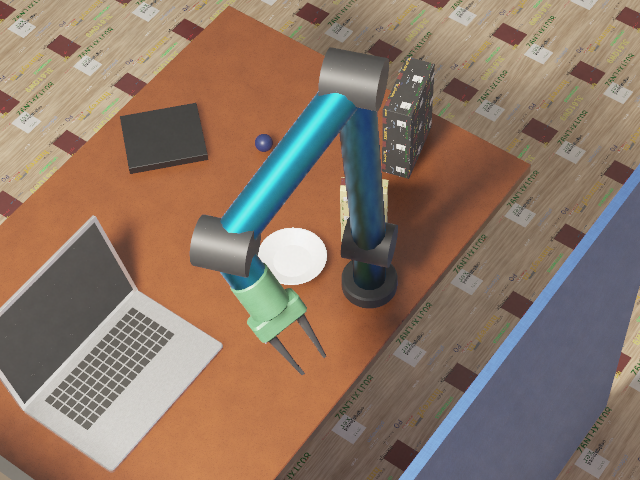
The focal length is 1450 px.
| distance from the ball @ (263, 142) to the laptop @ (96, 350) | 60 centimeters |
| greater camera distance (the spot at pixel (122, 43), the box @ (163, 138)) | the spot at pixel (122, 43) |
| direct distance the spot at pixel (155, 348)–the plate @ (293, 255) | 35 centimeters |
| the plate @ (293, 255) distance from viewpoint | 302 centimeters |
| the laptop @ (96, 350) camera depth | 289 centimeters |
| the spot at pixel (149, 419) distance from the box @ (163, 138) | 69 centimeters |
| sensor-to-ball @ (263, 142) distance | 315 centimeters |
